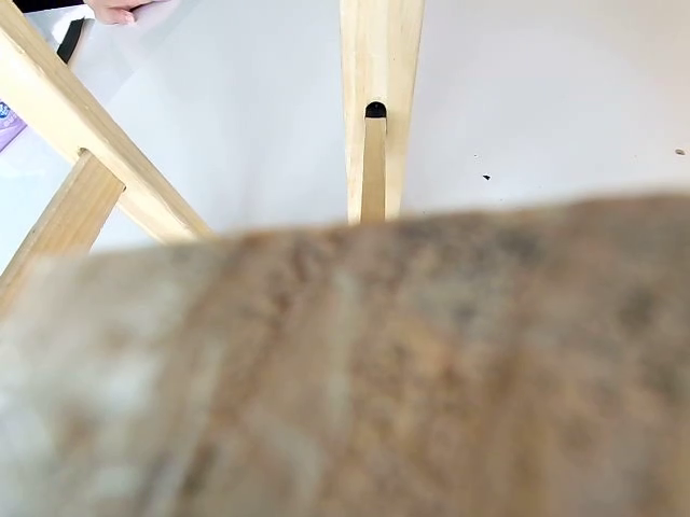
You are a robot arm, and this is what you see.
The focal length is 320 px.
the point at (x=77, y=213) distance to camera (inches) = 5
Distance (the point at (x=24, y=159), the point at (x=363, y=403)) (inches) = 23
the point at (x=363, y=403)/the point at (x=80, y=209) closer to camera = point at (x=363, y=403)
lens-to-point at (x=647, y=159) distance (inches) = 11
